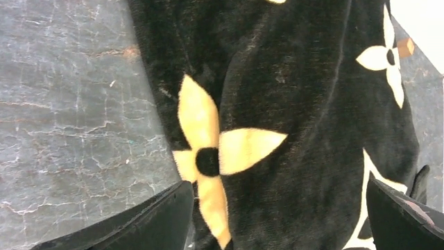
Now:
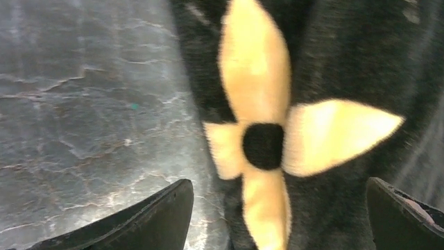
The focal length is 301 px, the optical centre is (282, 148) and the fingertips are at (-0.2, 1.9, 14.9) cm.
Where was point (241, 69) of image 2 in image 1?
[190, 118]
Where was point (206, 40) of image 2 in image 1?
[170, 104]
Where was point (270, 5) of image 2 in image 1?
[202, 84]
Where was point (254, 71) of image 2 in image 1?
[198, 119]
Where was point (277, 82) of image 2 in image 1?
[212, 123]
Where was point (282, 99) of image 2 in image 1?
[216, 133]
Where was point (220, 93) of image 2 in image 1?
[180, 132]
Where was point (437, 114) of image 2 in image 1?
[314, 133]
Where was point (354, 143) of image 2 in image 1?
[260, 152]
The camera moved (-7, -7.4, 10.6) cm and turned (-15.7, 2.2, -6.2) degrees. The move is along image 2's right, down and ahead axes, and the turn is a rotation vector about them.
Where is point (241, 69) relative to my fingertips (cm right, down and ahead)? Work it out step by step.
Same point in image 1: (190, 118)
Lens distortion: small
With the camera's turn undone = (190, 118) rotated by (15.7, -2.2, 6.2) degrees = (179, 18)
Disparity in x = 179 − 241 = -62 px
Pixels from centre = 179 − 282 = -103 px
Depth = (focal length × move right − pixels from centre × move ahead) / disparity = (301 × (-7) − (-103) × 10.6) / (-62) = (-2107 − (-1091.8)) / (-62) = -1015.2 / (-62) = 16.4 cm
Right of the camera = (x − centre x) × depth / focal length = (241 − 282) × 16.4 / 301 = -2.2 cm
Down from the camera = (y − centre y) × depth / focal length = (69 − 148) × 16.4 / 301 = -4.3 cm
From the fingertips = (right, down, depth) − fingertips = (-2.2, -4.3, 16.4) − (-0.2, 1.9, 14.9) = (-2.0, -6.2, 1.5) cm
Between the fingers? no
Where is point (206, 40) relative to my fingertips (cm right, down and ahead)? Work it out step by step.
Same point in image 1: (170, 104)
Lens distortion: small
With the camera's turn undone = (170, 104) rotated by (15.7, -2.2, 6.2) degrees = (157, -2)
Disparity in x = 157 − 206 = -49 px
Pixels from centre = 157 − 282 = -125 px
Depth = (focal length × move right − pixels from centre × move ahead) / disparity = (301 × (-7) − (-125) × 10.6) / (-49) = (-2107 − (-1325)) / (-49) = -782 / (-49) = 16.0 cm
Right of the camera = (x − centre x) × depth / focal length = (206 − 282) × 16.0 / 301 = -4.0 cm
Down from the camera = (y − centre y) × depth / focal length = (40 − 148) × 16.0 / 301 = -5.7 cm
From the fingertips = (right, down, depth) − fingertips = (-4.0, -5.7, 16.0) − (-0.2, 1.9, 14.9) = (-3.8, -7.6, 1.1) cm
Between the fingers? no
